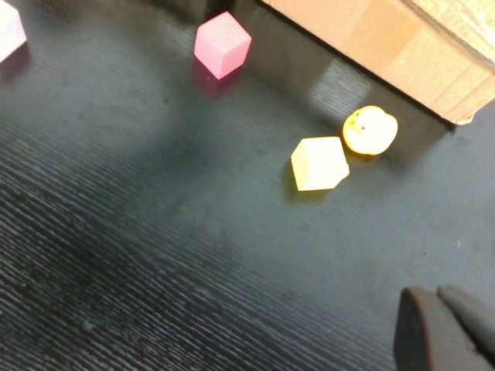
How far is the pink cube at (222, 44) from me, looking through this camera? 43 cm
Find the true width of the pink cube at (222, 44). 5 cm
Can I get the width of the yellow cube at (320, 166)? 5 cm
